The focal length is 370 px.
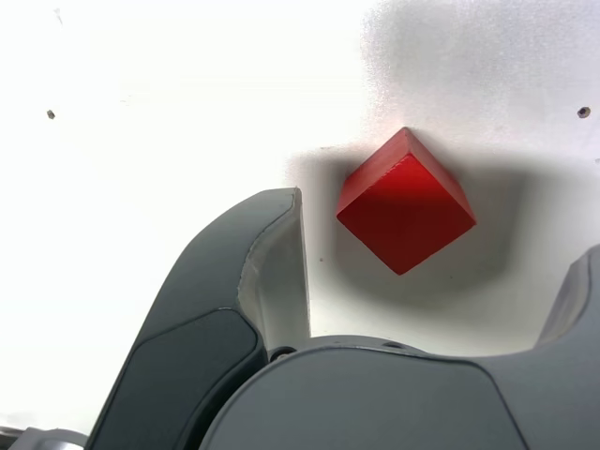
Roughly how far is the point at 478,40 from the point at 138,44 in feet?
0.500

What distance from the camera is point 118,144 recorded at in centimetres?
20.2

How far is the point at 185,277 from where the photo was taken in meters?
0.084

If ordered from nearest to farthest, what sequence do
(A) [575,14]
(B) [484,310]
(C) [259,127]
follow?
(A) [575,14] → (C) [259,127] → (B) [484,310]

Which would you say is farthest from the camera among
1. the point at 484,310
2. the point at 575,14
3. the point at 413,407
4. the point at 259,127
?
the point at 484,310

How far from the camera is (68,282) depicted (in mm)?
264

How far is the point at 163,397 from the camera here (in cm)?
6.1

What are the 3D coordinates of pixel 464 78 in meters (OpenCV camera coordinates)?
(0.071, -0.062, 0.153)

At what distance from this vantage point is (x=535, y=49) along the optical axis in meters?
0.143

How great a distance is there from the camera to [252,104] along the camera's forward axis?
17.6cm

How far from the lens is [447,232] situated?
147mm

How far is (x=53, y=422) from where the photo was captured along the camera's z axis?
14.53 inches

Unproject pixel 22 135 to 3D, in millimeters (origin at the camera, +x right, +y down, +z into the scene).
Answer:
(-160, -53, 212)

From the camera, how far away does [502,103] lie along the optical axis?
0.155m

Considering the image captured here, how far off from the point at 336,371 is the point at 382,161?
0.376 ft

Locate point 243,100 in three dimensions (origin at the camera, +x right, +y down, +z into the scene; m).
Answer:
(-0.026, -0.060, 0.177)

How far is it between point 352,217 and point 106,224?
6.48 inches

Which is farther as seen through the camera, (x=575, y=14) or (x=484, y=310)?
(x=484, y=310)

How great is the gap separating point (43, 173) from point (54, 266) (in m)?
0.074

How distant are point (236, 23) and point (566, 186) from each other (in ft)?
0.543

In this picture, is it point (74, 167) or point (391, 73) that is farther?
point (74, 167)

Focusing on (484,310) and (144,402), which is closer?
(144,402)

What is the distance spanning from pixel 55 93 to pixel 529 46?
22.8 centimetres
